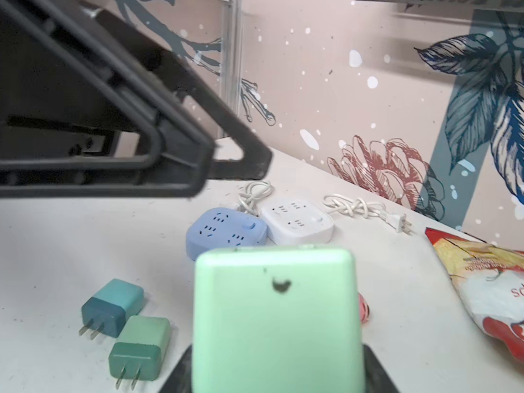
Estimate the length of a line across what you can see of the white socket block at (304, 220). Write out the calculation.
Real span ≈ 10.7 cm
Edges: (263, 220), (332, 220)
Apparent span = 332 - 263 = 69 px
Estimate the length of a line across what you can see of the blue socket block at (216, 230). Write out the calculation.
Real span ≈ 11.2 cm
Edges: (186, 238), (263, 220)
Apparent span = √((263 - 186)² + (238 - 220)²) = 79 px
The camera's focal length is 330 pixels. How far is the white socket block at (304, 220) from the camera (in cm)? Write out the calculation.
Depth = focal length · real span / apparent span = 330 · 10.7 / 69 = 51.2 cm
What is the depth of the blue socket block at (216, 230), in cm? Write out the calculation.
Depth = focal length · real span / apparent span = 330 · 11.2 / 79 = 46.8 cm
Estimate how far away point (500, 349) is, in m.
0.365
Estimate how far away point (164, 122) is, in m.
0.081
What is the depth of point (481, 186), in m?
0.581
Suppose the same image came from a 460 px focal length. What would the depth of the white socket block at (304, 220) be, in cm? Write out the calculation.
Depth = focal length · real span / apparent span = 460 · 10.7 / 69 = 71.3 cm
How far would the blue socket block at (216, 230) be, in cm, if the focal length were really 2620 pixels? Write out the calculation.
Depth = focal length · real span / apparent span = 2620 · 11.2 / 79 = 371.4 cm
